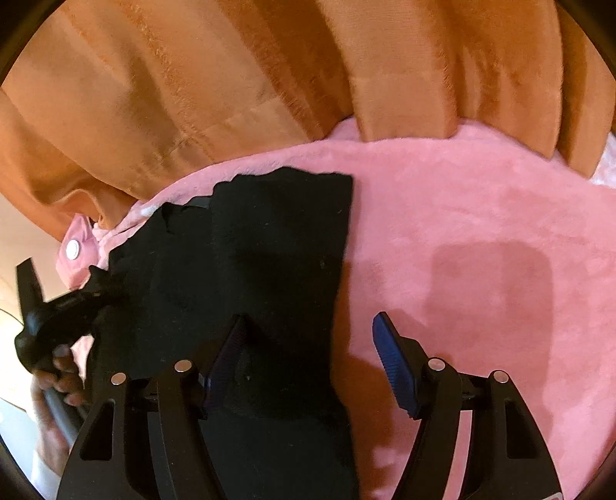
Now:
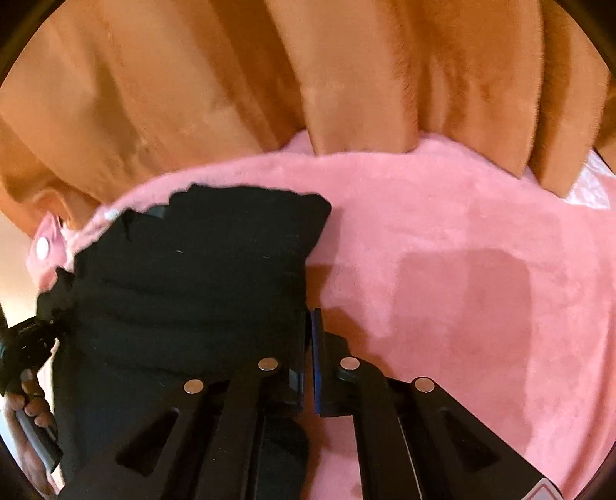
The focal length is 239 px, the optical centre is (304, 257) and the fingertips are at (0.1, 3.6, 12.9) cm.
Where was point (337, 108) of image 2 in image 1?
[385, 96]
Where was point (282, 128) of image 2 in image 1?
[326, 117]
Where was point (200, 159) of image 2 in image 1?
[245, 150]
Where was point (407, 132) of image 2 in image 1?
[448, 118]
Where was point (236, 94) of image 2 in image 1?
[282, 85]
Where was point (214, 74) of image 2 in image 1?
[259, 66]
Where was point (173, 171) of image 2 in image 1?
[216, 163]
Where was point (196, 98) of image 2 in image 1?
[240, 90]
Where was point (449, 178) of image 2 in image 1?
[489, 162]
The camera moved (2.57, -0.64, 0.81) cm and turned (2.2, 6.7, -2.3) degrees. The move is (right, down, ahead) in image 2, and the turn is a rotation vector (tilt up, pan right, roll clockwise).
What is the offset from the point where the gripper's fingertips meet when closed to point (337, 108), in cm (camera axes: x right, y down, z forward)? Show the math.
Match in image 1: (385, 96)
Lens distortion: too large to triangulate
Estimated depth ≈ 15.6 cm
Right of the camera ≈ 2.5 cm
Down from the camera ≈ -11.5 cm
From the fingertips = (right, down, depth) - fingertips = (2.5, -11.5, 15.6) - (0.1, 3.6, 12.9) = (2.4, -15.1, 2.7) cm
Would closing now pinch that exact spot? no
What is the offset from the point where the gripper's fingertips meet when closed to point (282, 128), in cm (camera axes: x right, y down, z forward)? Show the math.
Match in image 1: (326, 117)
Lens distortion: too large to triangulate
Estimated depth ≈ 21.7 cm
Right of the camera ≈ -2.2 cm
Down from the camera ≈ -13.2 cm
From the fingertips = (right, down, depth) - fingertips = (-2.2, -13.2, 21.7) - (0.1, 3.6, 12.9) = (-2.3, -16.8, 8.8) cm
Would closing now pinch that exact spot? no
